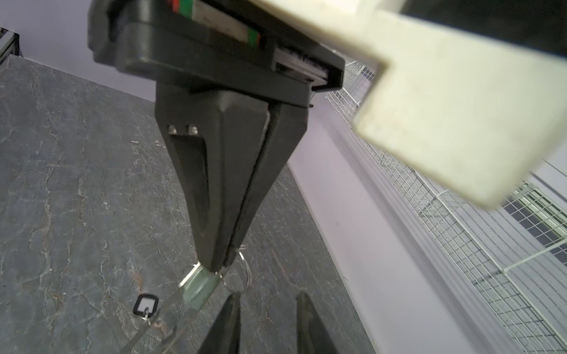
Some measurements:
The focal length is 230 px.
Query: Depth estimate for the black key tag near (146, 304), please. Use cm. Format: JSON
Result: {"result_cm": 31.0}
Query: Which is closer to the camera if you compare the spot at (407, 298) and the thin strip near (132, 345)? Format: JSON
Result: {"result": "thin strip near (132, 345)"}
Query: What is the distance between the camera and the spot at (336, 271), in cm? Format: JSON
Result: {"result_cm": 60.8}
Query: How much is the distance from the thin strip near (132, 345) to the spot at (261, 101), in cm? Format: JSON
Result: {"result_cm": 33.1}
